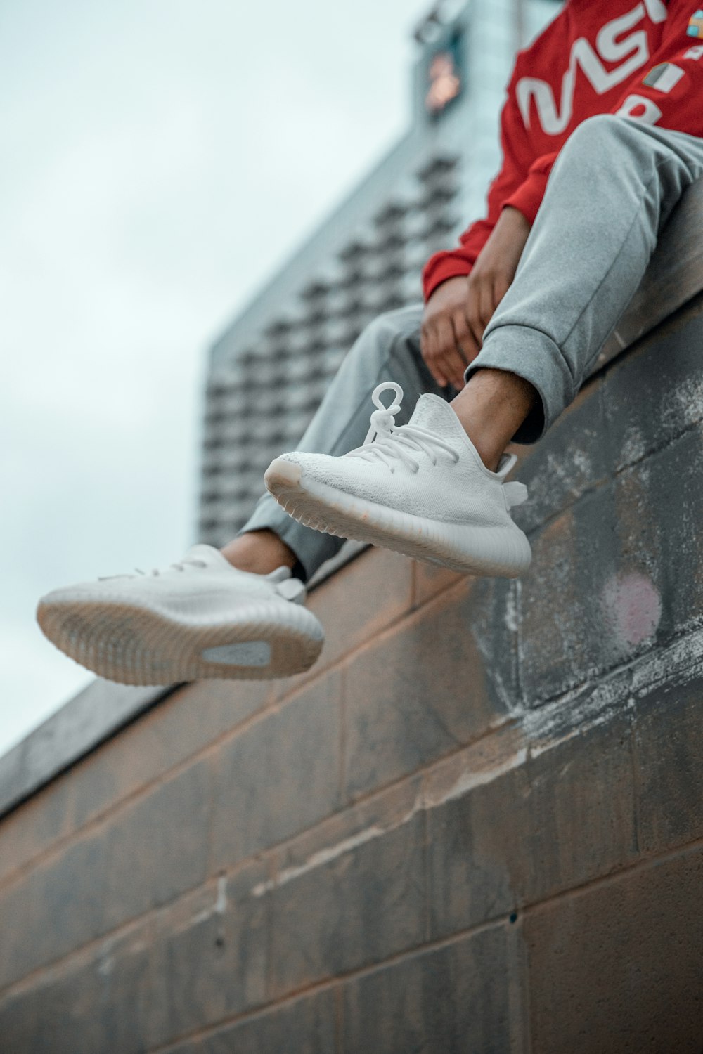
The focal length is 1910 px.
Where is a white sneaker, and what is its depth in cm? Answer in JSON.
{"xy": [185, 623], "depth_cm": 194.2}
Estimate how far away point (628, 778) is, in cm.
185.9
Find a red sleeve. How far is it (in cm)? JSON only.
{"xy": [496, 200], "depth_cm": 233.4}
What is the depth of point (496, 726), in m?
2.07
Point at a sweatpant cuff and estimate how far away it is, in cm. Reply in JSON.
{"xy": [533, 369], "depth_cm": 180.6}
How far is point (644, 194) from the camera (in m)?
1.94
